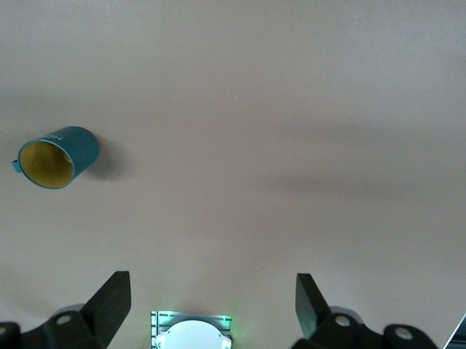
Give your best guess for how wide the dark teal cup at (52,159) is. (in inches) Just about 3 inches.
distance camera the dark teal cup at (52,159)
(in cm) Approximately 47 centimetres.
